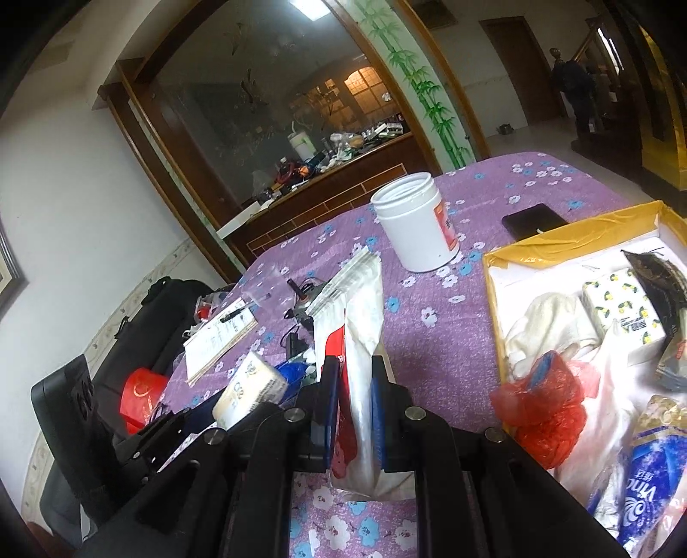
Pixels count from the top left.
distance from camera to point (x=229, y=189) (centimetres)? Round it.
145 cm.

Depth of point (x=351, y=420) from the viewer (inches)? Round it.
4 in.

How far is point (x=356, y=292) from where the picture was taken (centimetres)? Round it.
12 cm.

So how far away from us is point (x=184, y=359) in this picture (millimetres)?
514 mm.

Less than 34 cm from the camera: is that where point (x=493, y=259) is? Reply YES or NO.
YES.

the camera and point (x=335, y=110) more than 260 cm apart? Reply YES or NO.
NO.

